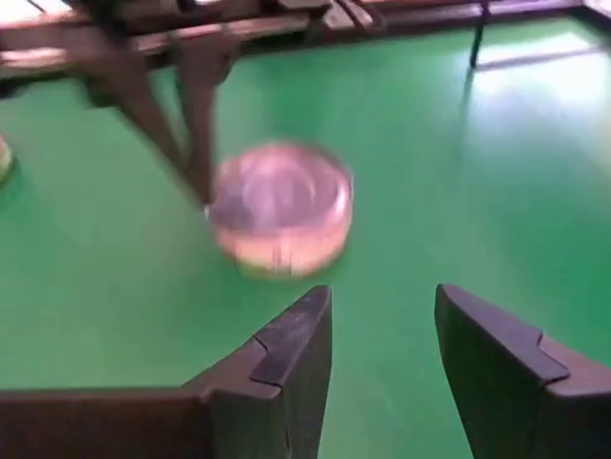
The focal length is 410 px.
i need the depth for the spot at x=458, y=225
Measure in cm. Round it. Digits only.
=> 26
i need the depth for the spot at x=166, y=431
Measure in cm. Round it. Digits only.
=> 4
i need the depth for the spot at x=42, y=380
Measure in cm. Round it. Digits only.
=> 21
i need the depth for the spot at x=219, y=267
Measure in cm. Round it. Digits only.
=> 25
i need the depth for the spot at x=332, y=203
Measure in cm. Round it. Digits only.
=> 23
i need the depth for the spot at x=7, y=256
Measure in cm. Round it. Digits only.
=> 26
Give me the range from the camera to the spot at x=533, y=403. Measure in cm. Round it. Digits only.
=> 6
